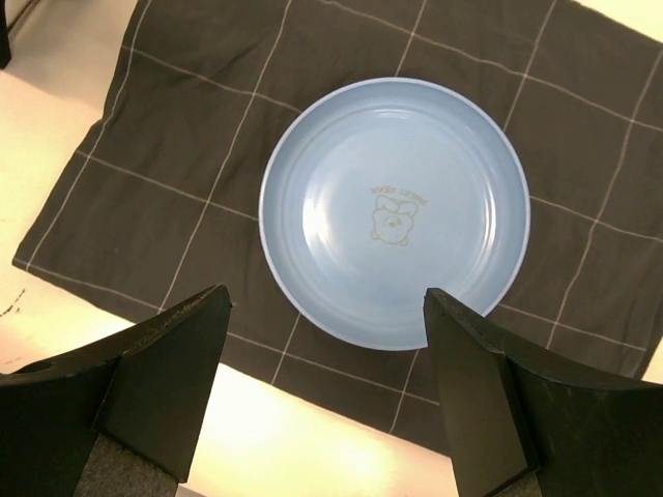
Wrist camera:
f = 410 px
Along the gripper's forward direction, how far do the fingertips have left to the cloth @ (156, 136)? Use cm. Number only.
17.9
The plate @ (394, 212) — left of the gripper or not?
no
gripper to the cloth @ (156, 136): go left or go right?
left
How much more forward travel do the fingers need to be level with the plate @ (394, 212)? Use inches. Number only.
5.6
